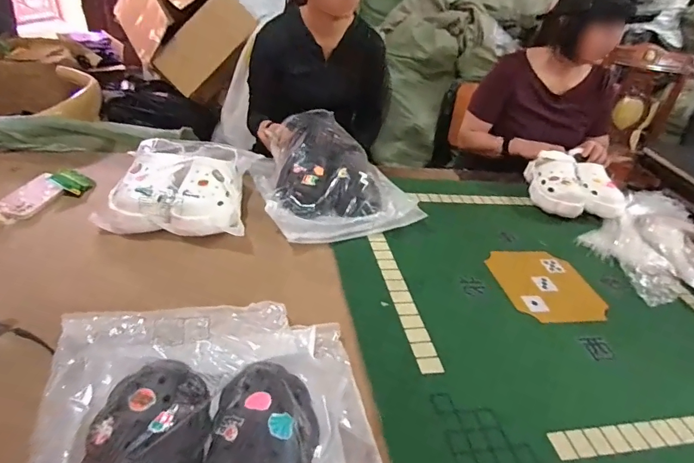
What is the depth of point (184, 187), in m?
0.859
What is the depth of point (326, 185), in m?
0.928
